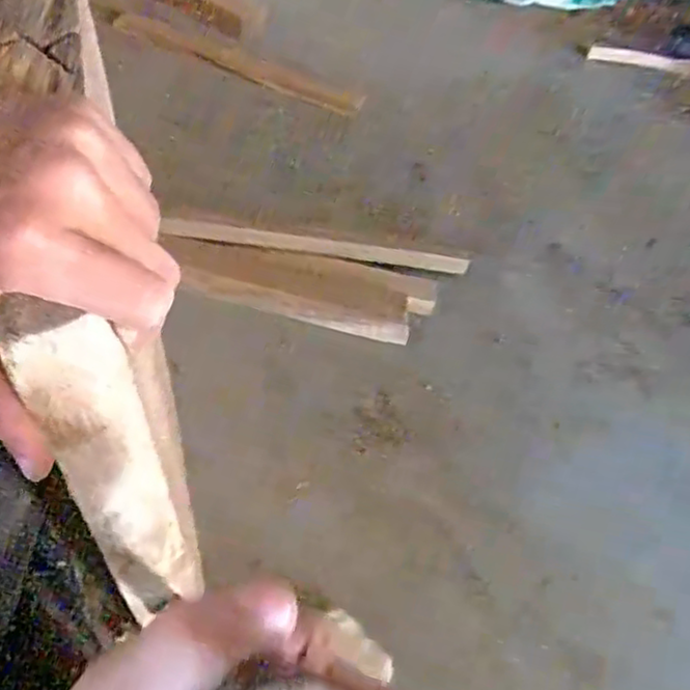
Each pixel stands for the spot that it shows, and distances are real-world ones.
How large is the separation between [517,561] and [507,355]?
0.223m

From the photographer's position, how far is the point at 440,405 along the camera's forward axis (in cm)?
75.4

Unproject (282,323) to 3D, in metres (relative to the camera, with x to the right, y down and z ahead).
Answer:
(-0.074, -0.022, 0.759)

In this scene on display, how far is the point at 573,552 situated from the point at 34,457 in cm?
56.3

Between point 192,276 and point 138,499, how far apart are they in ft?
1.590

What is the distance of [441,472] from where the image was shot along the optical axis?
70.7 centimetres

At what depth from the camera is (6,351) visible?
18.7cm

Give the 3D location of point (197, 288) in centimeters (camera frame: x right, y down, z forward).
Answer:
(-16.2, -5.9, 74.5)

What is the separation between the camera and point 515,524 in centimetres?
68.7

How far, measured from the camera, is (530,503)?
70.7cm

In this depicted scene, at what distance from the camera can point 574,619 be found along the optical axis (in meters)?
0.636

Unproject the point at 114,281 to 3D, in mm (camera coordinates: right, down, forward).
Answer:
(-62, -17, 181)

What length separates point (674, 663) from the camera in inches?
24.78

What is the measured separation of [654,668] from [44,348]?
1.933 ft

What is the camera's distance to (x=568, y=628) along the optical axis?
0.630 meters

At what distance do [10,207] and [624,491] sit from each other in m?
0.665

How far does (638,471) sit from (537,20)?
2.962 ft

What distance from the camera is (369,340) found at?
0.769 meters
